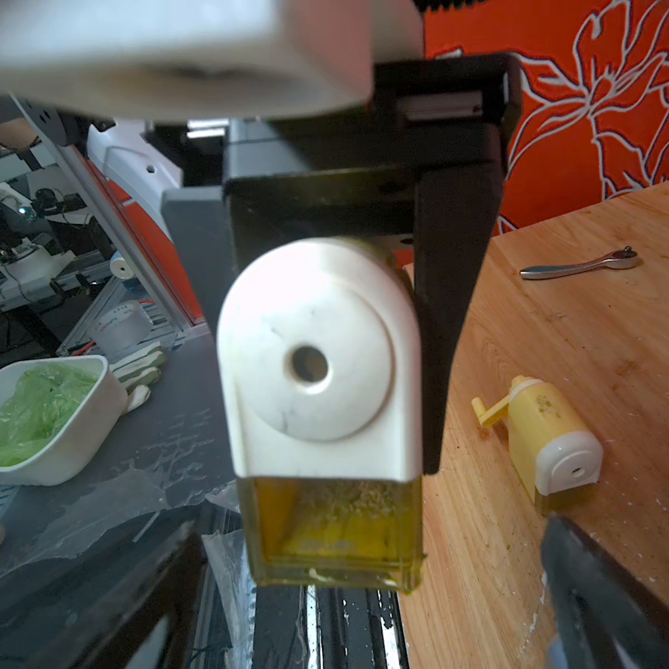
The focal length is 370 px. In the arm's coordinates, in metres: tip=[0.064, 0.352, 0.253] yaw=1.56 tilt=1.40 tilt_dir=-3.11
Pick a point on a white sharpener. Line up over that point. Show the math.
White sharpener: pixel (320, 358)
Spot straight below the gripper: (374, 539)
Offset right in the picture ≈ 0.000 m
Offset up in the picture ≈ 0.012 m
Picture right, in the arm's axes = (cos(yaw), sin(yaw)) = (cos(1.56), sin(1.56)) = (0.011, 1.000)
Picture up, in the arm's axes = (-sin(yaw), cos(yaw)) = (-1.000, 0.011)
Move = offset right × picture right + offset up × picture up = 0.000 × (0.011, 1.000) + 0.012 × (-1.000, 0.011) = (-0.012, 0.000) m
Target = tip + move = (0.064, 0.352) + (-0.012, 0.000) = (0.052, 0.352) m
Length of the move = √((-0.012)² + 0.000²) = 0.012 m
Lined up before the move (within 0.02 m)? 0.012 < 0.02, so yes
